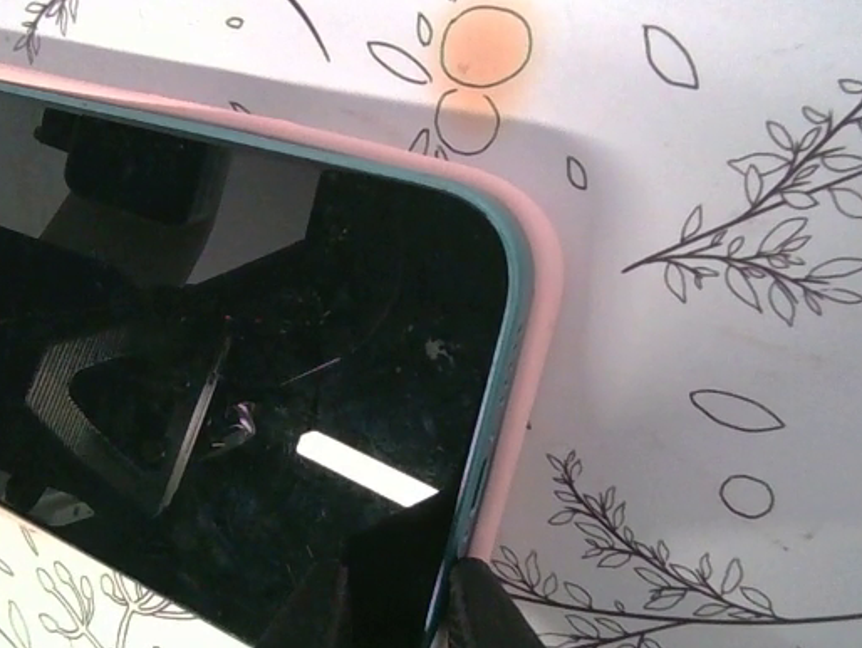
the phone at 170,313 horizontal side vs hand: left
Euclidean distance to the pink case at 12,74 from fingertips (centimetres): 11.6
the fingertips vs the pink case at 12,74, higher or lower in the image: lower
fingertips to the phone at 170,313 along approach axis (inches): 1.4
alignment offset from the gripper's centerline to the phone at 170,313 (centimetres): left: 4.0, up: 2.6
